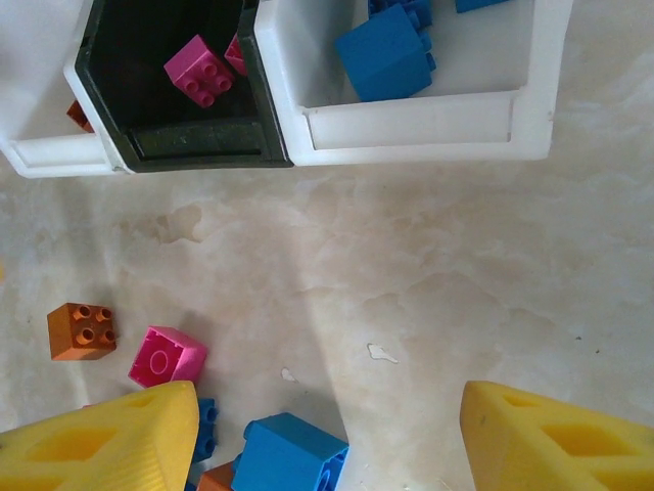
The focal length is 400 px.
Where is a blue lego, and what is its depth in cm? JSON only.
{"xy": [386, 60], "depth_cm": 19.8}
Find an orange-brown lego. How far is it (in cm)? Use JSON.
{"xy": [80, 327], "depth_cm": 25.3}
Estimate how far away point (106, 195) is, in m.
0.310
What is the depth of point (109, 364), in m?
0.269
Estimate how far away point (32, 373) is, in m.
0.296
